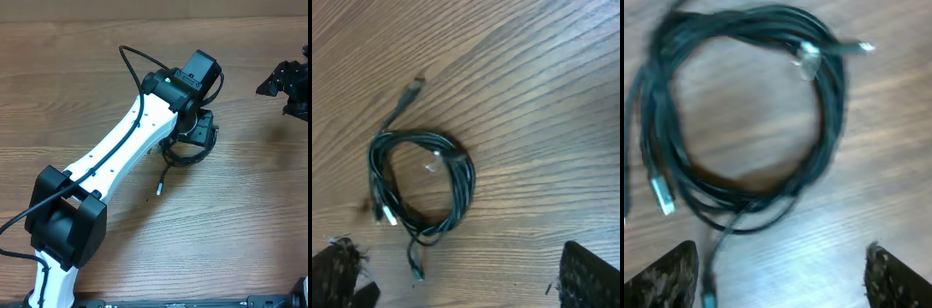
How far off is the coil near [741, 110] from whoever took this picture?
a) 110mm
b) 62mm
c) 197mm
d) 351mm
c)
Work out how far the point at [696, 19] is from the camera's viewpoint.
a) 406mm
b) 176mm
c) 116mm
d) 267mm
b)
What's the camera depth reading for the point at [749, 261]?
a) 386mm
b) 665mm
c) 1147mm
d) 224mm
d)
What is the depth value of the point at [754, 135]?
a) 202mm
b) 303mm
c) 454mm
a)
